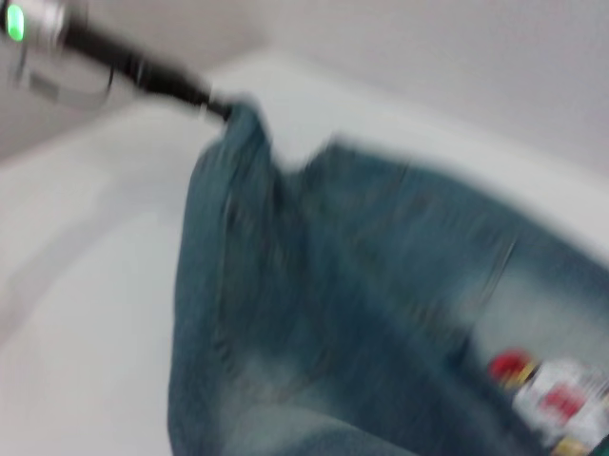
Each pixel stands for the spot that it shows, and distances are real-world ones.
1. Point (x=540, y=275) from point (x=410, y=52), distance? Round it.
34 cm
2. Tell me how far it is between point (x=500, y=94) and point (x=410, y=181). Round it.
14 cm
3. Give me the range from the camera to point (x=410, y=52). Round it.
68 cm
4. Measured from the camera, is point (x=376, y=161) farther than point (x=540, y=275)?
yes
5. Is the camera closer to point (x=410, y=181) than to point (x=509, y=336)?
no
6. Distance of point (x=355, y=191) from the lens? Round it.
57 cm
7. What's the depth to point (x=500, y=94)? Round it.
60 cm
